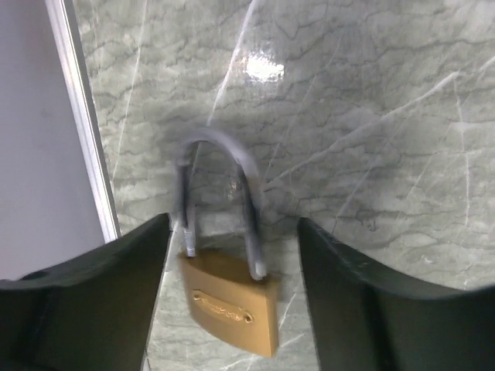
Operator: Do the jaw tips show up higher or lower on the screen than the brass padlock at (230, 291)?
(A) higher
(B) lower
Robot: A
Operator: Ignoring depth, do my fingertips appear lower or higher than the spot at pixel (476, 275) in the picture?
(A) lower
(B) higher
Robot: B
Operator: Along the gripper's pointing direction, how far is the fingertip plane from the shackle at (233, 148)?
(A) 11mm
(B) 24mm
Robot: B
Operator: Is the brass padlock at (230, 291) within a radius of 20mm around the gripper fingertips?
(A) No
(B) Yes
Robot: A
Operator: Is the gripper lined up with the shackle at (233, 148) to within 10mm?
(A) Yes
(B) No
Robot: B
